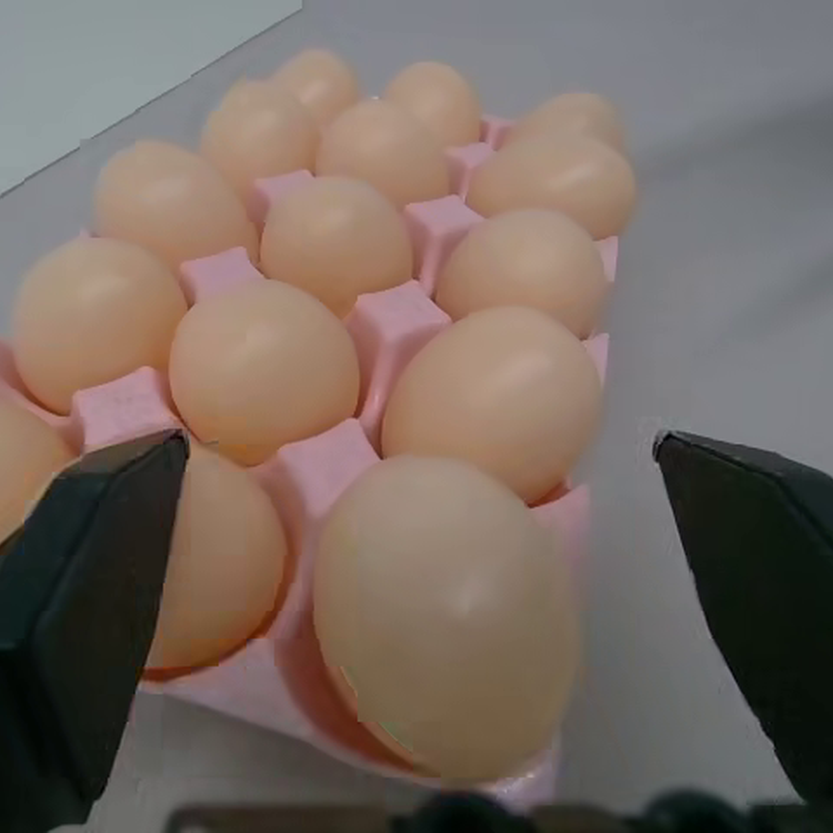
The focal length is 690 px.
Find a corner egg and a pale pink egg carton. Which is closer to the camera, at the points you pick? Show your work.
Corner egg: at (445, 615), depth ≈ 8.2 cm
Pale pink egg carton: at (401, 323), depth ≈ 14.7 cm
Compare the depths: 8.2 < 14.7
Closer to the camera: corner egg
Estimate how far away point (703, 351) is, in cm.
19.6
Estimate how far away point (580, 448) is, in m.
0.12
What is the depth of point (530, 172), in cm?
18.2
